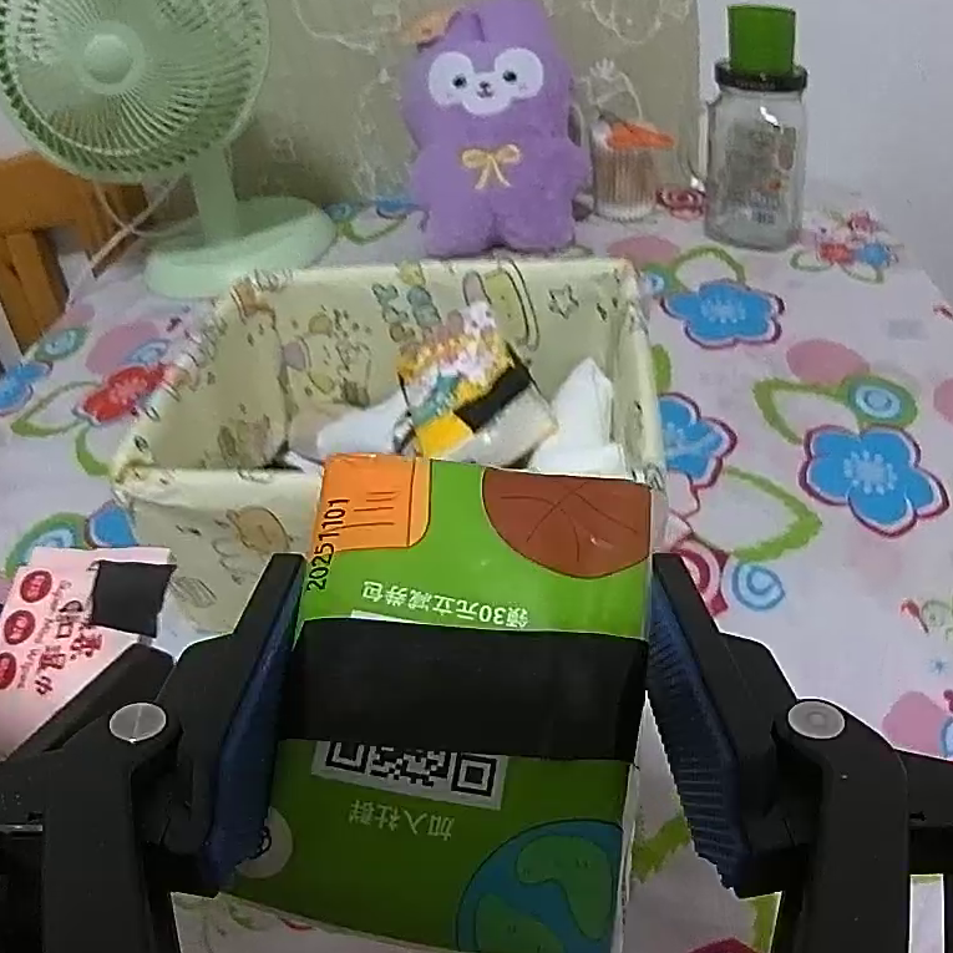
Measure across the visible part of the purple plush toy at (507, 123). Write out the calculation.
Physical size ~ 12.3 cm
Edges: (412, 135), (567, 117)
Apparent size = sqrt((567 - 412)**2 + (135 - 117)**2) = 156 px
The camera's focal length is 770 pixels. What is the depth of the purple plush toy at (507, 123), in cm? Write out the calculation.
Depth = focal length * physical size / apparent size = 770 * 12.3 / 156 = 60.7 cm
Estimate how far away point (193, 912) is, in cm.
20.6
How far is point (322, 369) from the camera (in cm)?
39.5
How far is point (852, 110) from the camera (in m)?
0.631
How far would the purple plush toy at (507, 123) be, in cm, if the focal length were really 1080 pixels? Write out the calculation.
Depth = focal length * physical size / apparent size = 1080 * 12.3 / 156 = 85.2 cm
